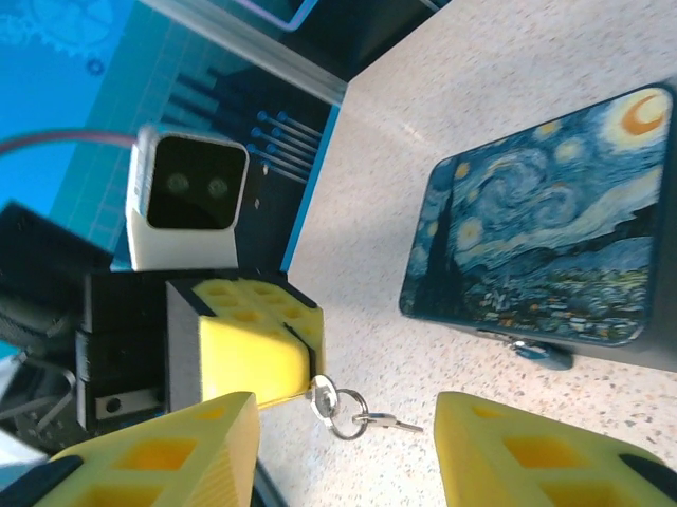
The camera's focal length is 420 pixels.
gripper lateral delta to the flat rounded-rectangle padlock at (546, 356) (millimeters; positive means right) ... 124
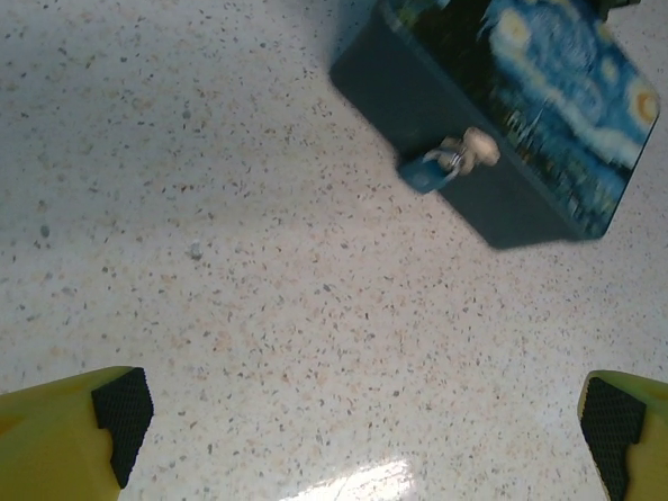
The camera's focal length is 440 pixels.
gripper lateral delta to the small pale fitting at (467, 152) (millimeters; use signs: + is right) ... 54
